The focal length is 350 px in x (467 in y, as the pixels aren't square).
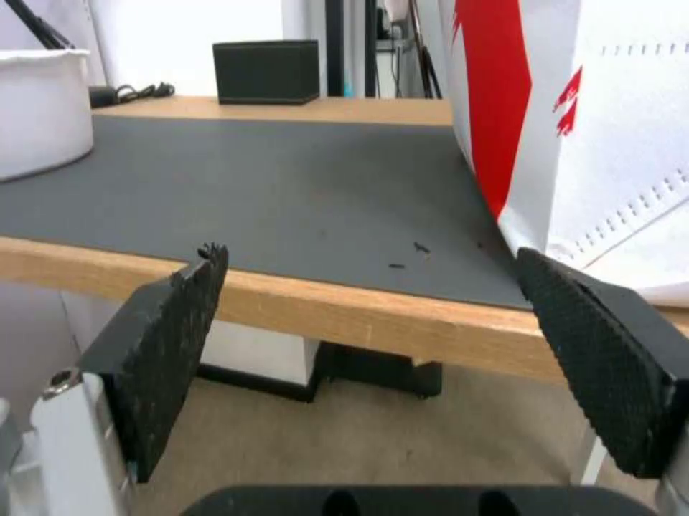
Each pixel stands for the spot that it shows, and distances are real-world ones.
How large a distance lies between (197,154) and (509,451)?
1.03 meters

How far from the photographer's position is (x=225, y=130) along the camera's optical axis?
56.7 cm

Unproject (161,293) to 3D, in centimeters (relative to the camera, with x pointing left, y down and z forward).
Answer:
(5.1, 0.8, 9.5)

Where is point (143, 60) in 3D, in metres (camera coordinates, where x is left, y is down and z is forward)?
(0.548, -0.396, 0.929)

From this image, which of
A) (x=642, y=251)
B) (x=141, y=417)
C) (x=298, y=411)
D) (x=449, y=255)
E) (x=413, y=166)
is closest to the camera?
(x=141, y=417)

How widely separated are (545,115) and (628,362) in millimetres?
140

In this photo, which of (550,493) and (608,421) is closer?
(550,493)

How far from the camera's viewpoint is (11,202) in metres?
0.37

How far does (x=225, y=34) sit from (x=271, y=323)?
0.80 meters

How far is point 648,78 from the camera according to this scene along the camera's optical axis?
167 millimetres

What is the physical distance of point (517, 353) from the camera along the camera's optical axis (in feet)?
0.67

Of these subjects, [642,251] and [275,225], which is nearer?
[642,251]

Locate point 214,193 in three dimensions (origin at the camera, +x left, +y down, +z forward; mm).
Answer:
(137, -48, 358)

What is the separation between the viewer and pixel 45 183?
40.7cm

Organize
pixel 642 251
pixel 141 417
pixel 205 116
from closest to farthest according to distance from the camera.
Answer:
pixel 141 417 → pixel 642 251 → pixel 205 116

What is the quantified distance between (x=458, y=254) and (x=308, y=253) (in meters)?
0.11

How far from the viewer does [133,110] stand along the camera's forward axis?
0.74m

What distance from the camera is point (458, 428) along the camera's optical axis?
108.4 cm

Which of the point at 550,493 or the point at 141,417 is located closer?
the point at 550,493

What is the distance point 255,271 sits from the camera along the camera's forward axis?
25.0cm

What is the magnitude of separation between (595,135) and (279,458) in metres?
1.05

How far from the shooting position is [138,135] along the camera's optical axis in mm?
566

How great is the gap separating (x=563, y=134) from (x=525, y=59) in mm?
38
